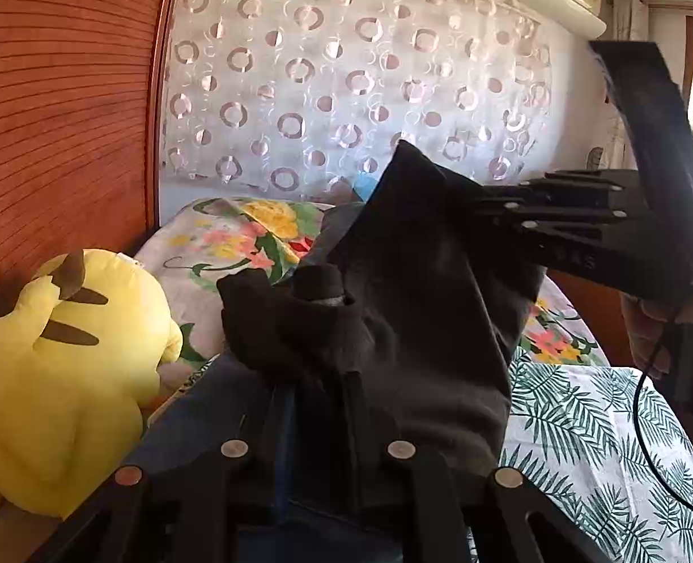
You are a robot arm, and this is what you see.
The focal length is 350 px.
**What is the distance between the spot at pixel (273, 470) and the yellow Pikachu plush at pixel (58, 382), measured point to point, in millimeters? Roughly is fine.**
They're about 343 mm apart.

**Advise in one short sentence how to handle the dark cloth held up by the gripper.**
Keep a firm grip on the fabric and move it slowly so it doesn't slip or snag.

**Find the depth of the spot at pixel (505, 92). Report lengths in millimeters. Roughly is fine.**
Roughly 1676 mm.

**i need the depth for the spot at pixel (421, 303)
Report lengths in millimeters. Roughly is fine.**
The camera is 169 mm from the spot at pixel (421, 303).

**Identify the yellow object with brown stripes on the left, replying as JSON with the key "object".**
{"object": "plush toy"}

**Tell me the distance from the viewpoint to the yellow Pikachu plush at pixel (58, 382). Report lengths in millimeters. Roughly is fine.**
Approximately 259 mm.

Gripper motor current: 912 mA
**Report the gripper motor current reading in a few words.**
912 mA

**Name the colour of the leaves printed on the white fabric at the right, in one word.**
Green

